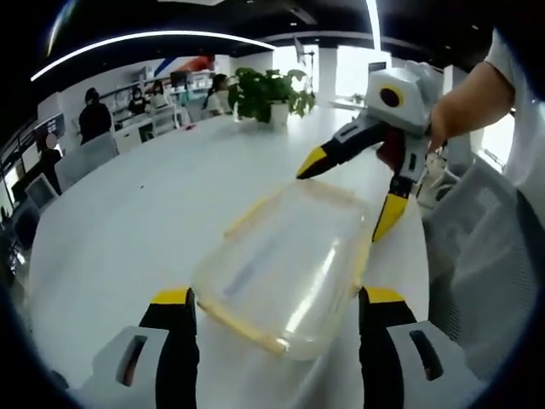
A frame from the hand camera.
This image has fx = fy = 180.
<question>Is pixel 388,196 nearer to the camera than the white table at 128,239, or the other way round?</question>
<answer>Pixel 388,196.</answer>
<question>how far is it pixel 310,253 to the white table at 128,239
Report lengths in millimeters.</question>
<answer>289 mm.</answer>
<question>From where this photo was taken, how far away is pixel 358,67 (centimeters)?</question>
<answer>363.2 cm.</answer>
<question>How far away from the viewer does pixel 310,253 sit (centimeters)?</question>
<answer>19.1 cm.</answer>
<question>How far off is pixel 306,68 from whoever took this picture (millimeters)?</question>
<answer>1781 mm.</answer>
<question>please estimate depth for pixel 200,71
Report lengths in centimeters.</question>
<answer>412.0 cm.</answer>
